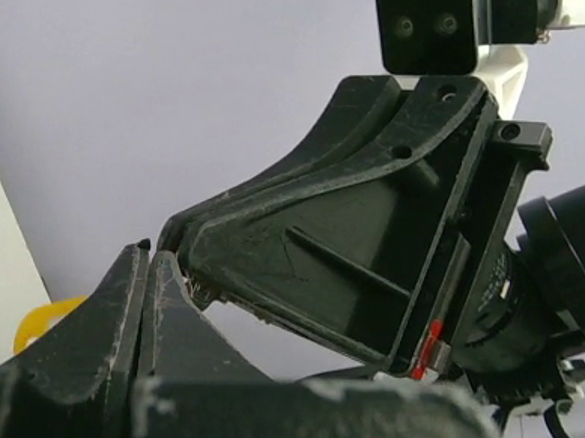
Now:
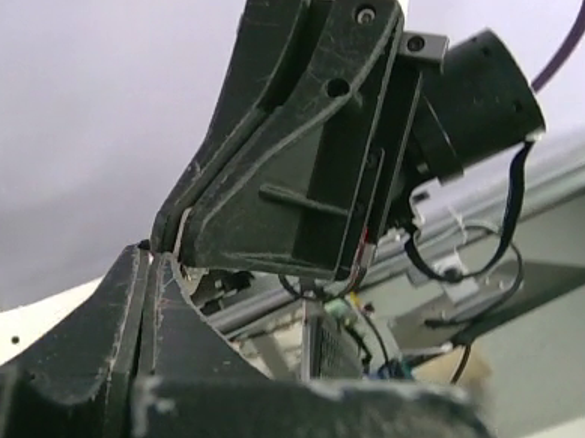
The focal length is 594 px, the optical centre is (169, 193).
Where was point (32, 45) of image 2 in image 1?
[202, 163]
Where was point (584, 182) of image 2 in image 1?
out of view
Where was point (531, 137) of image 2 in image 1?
moved
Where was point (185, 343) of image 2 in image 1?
on the gripper
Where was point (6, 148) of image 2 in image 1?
hidden
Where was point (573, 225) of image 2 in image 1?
out of view
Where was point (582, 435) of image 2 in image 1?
out of view
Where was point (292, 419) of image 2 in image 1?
on the gripper
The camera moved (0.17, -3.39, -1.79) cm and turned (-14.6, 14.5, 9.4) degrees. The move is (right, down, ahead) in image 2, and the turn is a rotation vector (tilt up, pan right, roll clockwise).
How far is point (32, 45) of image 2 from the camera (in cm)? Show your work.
Same point in image 1: (202, 163)
Lens distortion: small
Corrected for the turn = (202, 163) rotated by (14.6, -14.5, -9.4) degrees = (29, 11)
Parallax in y = 11 - 45 = -34 px
Pixels from centre = 11 - 193 = -182 px
Depth = (focal length · move down - pixels from centre · move ahead) / parallax = (594 · (-3.39) - (-182) · (-1.79)) / (-34) = (-2013.66 - 325.78) / (-34) = -2339.44 / (-34) = 68.8 cm
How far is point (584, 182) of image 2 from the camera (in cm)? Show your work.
Same point in image 1: out of view, so can't triangulate
Depth by eye ≈ 69.6 cm
